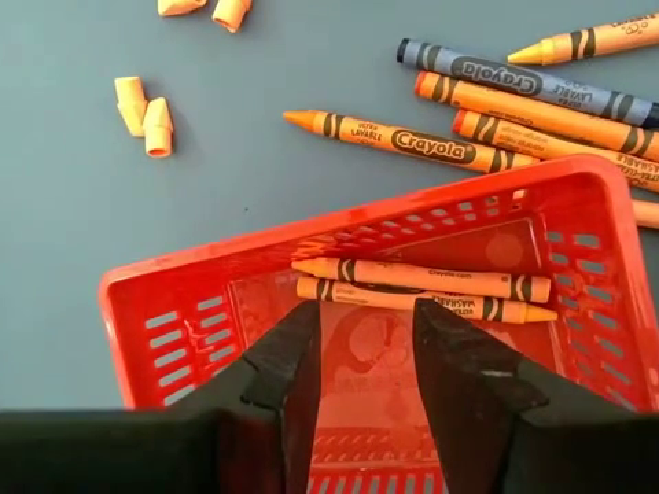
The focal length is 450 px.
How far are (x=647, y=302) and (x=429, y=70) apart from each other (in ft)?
0.321

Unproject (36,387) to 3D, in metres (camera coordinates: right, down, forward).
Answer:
(-0.162, 0.078, 0.245)

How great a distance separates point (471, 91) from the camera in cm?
14.6

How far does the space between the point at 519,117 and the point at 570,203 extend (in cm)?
3.9

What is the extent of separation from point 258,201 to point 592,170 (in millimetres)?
123

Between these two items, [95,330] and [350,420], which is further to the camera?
[95,330]

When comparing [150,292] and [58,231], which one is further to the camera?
[58,231]

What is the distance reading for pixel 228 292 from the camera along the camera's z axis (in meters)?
0.187

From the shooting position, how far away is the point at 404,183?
163mm

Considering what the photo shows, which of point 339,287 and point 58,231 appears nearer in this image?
point 339,287

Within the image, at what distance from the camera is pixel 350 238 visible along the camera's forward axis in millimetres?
134

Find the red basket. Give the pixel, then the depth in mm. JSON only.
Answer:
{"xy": [186, 316], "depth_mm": 168}

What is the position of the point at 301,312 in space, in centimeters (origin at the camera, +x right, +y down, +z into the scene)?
(-0.6, 1.4, 9.4)

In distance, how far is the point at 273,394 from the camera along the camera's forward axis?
62 millimetres

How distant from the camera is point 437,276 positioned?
0.495 ft

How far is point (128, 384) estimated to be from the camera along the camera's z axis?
14.5 cm

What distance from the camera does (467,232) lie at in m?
0.155

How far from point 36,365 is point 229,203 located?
0.508 ft
